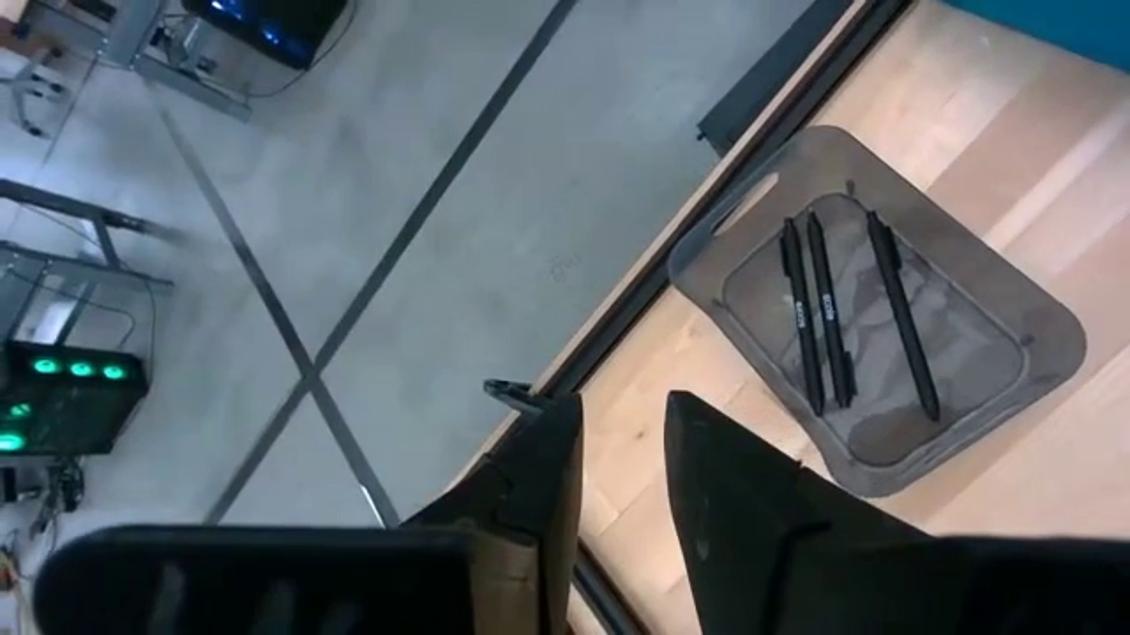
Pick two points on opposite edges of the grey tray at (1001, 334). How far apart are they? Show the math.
Physical size: about 15.7 cm
Edge pixels: (772, 388), (965, 229)
Apparent size = sqrt((965 - 772)^2 + (388 - 229)^2) = 250 px
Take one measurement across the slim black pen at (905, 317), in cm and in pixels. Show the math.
Physical size: about 14.6 cm
Edge pixels: (874, 212), (936, 420)
Apparent size = sqrt((936 - 874)^2 + (420 - 212)^2) = 217 px
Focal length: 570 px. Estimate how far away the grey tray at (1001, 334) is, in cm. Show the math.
Distance = focal length * physical size / apparent size = 570 * 15.7 / 250 = 35.8 cm
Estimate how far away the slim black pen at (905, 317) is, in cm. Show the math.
Distance = focal length * physical size / apparent size = 570 * 14.6 / 217 = 38.4 cm
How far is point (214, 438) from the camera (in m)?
2.304
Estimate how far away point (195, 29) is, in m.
2.333
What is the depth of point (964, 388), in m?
0.355
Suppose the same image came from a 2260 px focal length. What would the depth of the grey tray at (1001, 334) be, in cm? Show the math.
Distance = focal length * physical size / apparent size = 2260 * 15.7 / 250 = 141.9 cm
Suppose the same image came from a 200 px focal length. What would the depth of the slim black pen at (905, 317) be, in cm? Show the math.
Distance = focal length * physical size / apparent size = 200 * 14.6 / 217 = 13.5 cm
